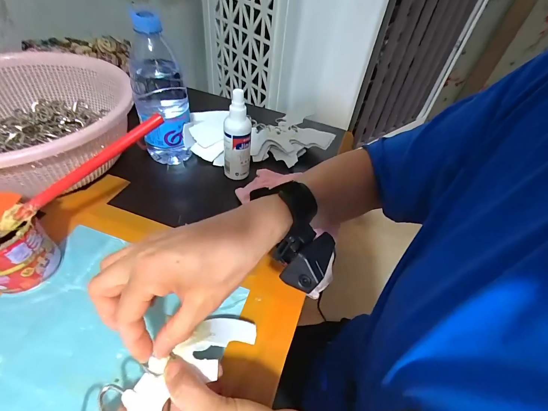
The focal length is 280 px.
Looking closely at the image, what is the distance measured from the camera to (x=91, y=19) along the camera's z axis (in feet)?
2.016

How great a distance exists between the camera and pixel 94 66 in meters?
0.452

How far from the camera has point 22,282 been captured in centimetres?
28.0

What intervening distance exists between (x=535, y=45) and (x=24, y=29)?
1616 millimetres

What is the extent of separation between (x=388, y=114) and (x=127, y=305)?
0.883 m

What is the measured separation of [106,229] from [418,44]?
0.798m

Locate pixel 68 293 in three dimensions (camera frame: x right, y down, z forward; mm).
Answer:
(-212, 91, 292)

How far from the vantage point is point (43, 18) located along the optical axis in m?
0.532

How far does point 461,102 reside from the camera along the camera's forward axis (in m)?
0.269

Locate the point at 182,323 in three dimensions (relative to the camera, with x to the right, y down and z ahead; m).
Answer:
(-0.066, 0.086, 0.206)

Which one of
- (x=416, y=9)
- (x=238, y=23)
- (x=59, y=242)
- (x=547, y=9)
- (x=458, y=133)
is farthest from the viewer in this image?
(x=547, y=9)

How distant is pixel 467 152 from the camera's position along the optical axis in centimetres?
23.3

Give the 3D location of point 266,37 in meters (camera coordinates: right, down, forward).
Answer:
(-0.018, -0.399, 0.672)

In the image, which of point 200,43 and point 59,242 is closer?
point 59,242

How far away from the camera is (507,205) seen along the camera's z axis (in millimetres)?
189

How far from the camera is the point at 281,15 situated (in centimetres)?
57.7

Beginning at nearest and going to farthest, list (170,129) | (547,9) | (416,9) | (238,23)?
(170,129) < (416,9) < (238,23) < (547,9)

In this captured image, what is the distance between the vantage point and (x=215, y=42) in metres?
0.845

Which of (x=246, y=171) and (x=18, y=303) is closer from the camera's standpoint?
(x=18, y=303)

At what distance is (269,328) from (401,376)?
126mm

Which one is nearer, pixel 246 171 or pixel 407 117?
pixel 246 171

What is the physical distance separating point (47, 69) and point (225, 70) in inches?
20.38

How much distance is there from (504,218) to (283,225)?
0.151 metres
